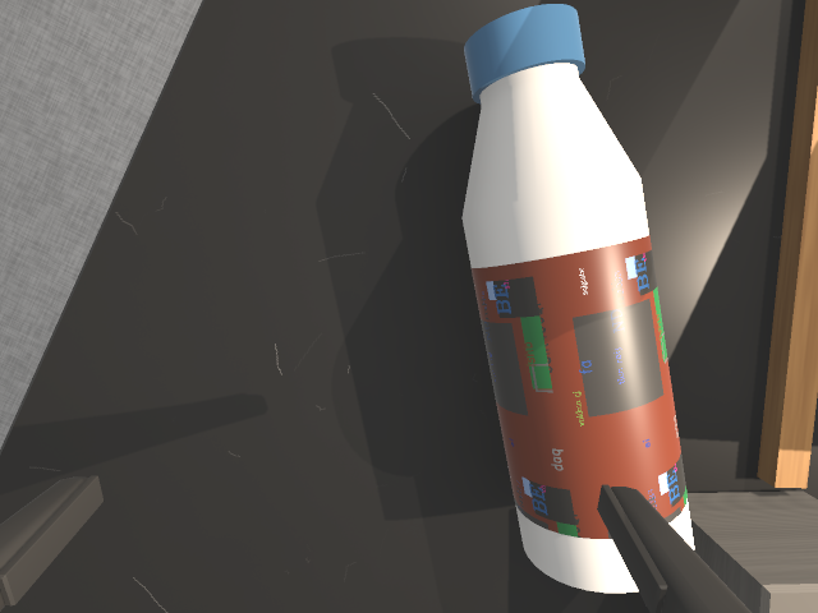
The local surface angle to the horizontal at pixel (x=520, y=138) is 34°.
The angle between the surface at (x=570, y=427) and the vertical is 64°.
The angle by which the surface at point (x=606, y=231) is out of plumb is 77°.
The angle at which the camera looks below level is 84°.
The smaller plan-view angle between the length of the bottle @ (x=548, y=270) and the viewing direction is 8°.
